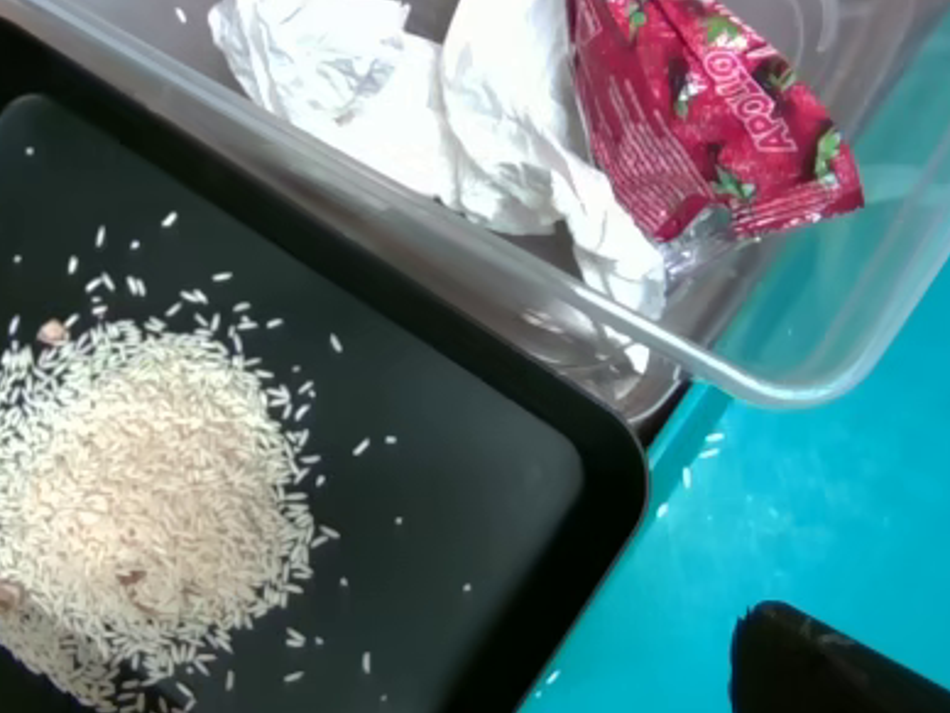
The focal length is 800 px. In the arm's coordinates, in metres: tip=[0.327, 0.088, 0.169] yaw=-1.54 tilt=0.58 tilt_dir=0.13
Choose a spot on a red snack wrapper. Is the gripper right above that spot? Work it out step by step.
Red snack wrapper: at (711, 131)
Where the gripper would land: (389, 517)
Offset right in the image ≈ 0.086 m
Offset up in the image ≈ 0.106 m
Image right, in the arm's axes = (cos(yaw), sin(yaw)) = (cos(-1.54), sin(-1.54)) = (0.031, -1.000)
Image up, in the arm's axes = (-sin(yaw), cos(yaw)) = (1.000, 0.031)
Move = offset right · image right + offset up · image up = 0.086 · (0.031, -1.000) + 0.106 · (1.000, 0.031) = (0.109, -0.083) m
New position = tip + move = (0.327, 0.088) + (0.109, -0.083) = (0.436, 0.005) m
Length of the move = √(0.109² + (-0.083)²) = 0.137 m
Lined up (within 0.02 m)? 0.137 ≥ 0.02, so no
